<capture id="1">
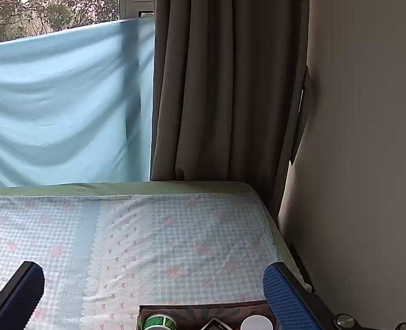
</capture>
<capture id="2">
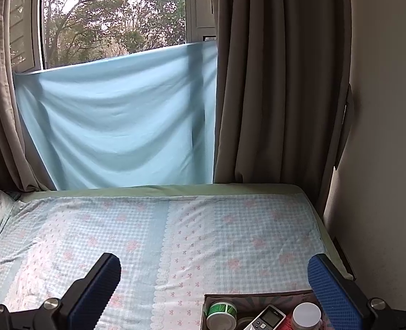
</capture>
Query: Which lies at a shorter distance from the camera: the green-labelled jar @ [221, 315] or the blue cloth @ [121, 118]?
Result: Looks like the green-labelled jar.
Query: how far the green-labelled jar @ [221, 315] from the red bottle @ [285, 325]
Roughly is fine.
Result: I'd say 17 cm.
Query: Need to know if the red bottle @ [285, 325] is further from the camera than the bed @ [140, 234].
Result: no
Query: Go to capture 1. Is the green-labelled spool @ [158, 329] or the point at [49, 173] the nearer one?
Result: Looks like the green-labelled spool @ [158, 329].
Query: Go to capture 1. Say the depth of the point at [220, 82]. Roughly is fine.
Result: Close to 92 cm.
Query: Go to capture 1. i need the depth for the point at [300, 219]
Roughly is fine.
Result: Approximately 100 cm.
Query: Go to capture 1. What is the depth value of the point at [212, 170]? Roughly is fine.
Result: About 110 cm from the camera.
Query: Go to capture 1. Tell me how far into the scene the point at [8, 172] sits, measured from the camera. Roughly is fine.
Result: I'd say 108 cm.
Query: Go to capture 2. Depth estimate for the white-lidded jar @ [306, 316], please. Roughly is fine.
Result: The depth is 38 cm.
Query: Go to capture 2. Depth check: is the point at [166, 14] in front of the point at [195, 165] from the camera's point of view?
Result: yes
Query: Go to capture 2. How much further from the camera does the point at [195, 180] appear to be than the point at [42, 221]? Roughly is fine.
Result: 46 cm farther.
